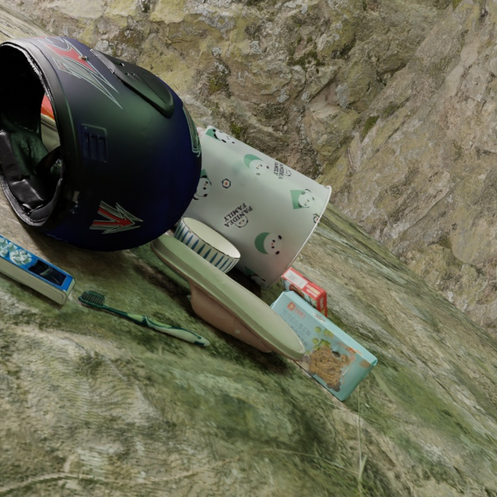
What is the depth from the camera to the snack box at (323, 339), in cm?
96.9
